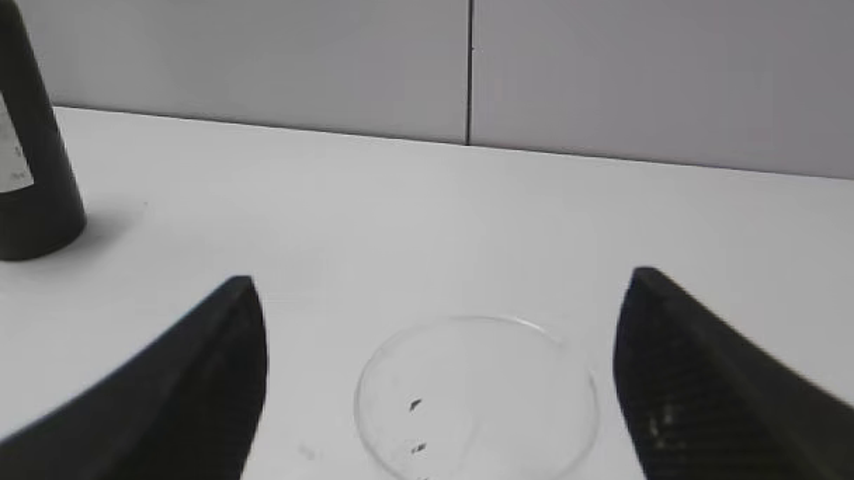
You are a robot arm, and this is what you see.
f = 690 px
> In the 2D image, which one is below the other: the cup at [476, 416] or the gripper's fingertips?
the cup at [476, 416]
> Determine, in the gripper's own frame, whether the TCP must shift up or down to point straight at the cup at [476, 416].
down
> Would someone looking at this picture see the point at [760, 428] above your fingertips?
no
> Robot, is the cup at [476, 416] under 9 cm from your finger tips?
no
